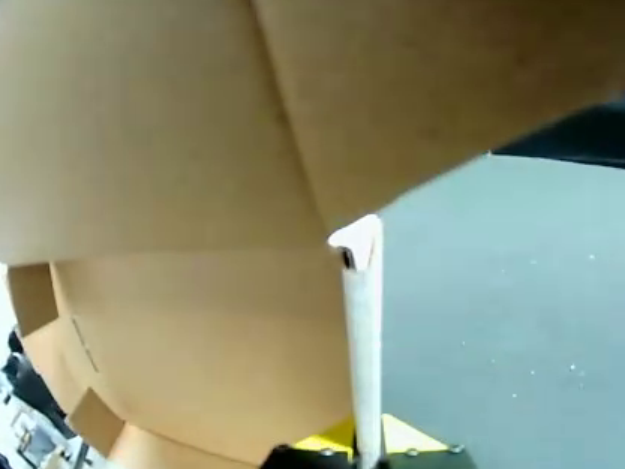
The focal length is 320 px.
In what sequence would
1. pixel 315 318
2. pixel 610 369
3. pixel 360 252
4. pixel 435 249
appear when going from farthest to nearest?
pixel 435 249
pixel 610 369
pixel 315 318
pixel 360 252

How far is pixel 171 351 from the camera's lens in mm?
129

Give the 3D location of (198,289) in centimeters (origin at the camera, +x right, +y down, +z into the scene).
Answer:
(-4.3, 1.9, 11.2)

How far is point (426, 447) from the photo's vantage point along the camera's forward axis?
7.0cm

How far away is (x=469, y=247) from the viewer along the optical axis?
13.49 inches

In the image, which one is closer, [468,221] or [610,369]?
[610,369]

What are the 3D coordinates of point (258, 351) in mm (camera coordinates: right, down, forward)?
(-22, 44, 114)

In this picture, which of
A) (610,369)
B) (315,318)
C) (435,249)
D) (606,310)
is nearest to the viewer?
(315,318)

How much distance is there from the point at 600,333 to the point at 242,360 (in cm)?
24.4

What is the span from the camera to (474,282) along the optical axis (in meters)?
0.28

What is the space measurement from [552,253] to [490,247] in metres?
0.08

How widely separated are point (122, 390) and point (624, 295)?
0.39m

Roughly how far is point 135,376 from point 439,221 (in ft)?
1.42

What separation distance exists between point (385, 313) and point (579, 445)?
0.750 feet

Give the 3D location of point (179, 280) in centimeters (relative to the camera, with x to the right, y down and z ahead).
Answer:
(-5.2, 1.6, 11.4)

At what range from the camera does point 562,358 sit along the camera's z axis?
0.16 m

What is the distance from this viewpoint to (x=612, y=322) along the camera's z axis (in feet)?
0.49

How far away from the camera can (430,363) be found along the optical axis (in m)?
0.22

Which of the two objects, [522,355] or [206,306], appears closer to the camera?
[206,306]

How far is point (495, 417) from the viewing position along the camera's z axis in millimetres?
152

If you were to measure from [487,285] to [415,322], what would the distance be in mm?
82

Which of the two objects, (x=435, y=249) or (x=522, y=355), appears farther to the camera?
(x=435, y=249)

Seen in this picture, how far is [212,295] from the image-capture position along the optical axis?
0.365 ft
